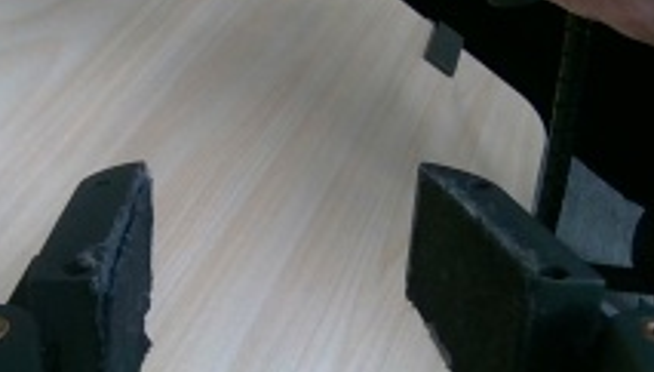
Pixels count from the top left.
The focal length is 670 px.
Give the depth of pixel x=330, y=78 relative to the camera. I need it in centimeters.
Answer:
Depth: 35.0 centimeters.
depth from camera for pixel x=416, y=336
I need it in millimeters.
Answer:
It's roughly 288 millimeters from the lens.
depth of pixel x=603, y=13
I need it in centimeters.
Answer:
Its depth is about 27.6 centimeters.
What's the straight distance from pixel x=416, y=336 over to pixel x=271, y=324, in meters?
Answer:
Roughly 0.069 meters in a straight line.
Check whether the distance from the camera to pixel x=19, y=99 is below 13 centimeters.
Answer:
no
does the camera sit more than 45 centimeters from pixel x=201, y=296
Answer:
no
